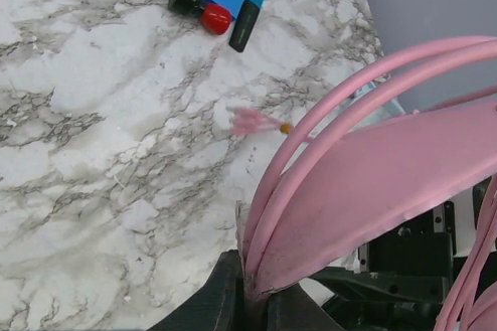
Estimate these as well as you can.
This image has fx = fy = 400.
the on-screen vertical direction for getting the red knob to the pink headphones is down
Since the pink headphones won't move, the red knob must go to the right in the image to meet it.
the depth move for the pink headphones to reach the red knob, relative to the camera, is farther
